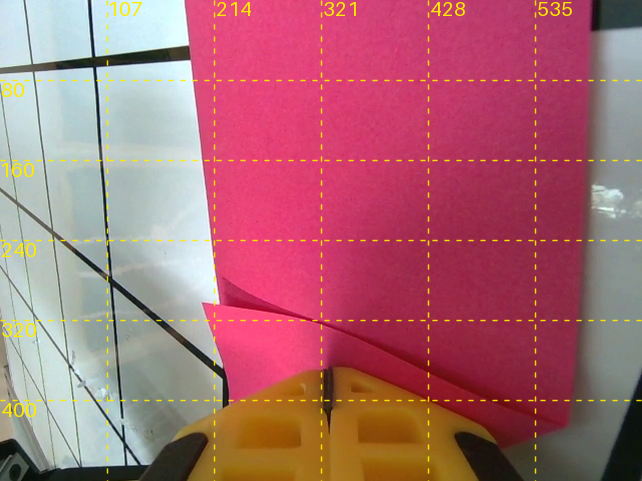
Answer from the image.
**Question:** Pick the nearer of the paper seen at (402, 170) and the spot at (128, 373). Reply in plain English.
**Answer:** Comparing the paper seen at (402, 170) and the spot at (128, 373), the smaller distance from the camera belongs to the paper seen at (402, 170).

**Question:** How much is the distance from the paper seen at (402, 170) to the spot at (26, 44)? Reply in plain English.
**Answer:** The straight-line distance between the paper seen at (402, 170) and the spot at (26, 44) is 26.7 centimeters.

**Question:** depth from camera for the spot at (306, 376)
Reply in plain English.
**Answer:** The range from the camera to the spot at (306, 376) is 8.5 centimeters.

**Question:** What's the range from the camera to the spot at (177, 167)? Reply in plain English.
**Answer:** Looking through the camera, the spot at (177, 167) is about 13.1 centimeters away.

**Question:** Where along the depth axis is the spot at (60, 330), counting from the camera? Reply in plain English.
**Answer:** The spot at (60, 330) appears at a camera distance of 29.0 centimeters.

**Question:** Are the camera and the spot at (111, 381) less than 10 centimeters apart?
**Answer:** Nope.

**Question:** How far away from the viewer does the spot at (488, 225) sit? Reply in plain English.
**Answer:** Seen from the camera, the spot at (488, 225) lies at a depth of 6.4 centimeters.

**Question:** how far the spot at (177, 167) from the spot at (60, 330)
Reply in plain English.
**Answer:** The direct distance between the spot at (177, 167) and the spot at (60, 330) works out to 23.2 centimeters.

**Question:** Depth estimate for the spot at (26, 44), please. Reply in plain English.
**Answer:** The image puts the spot at (26, 44) at a depth of 23.1 centimeters.

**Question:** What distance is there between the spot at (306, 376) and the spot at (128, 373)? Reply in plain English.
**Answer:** Measured in 3D, the distance from the spot at (306, 376) to the spot at (128, 373) is 15.4 centimeters.

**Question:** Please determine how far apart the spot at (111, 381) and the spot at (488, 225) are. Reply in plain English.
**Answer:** distance from the spot at (111, 381) to the spot at (488, 225) is roughly 23.2 centimeters

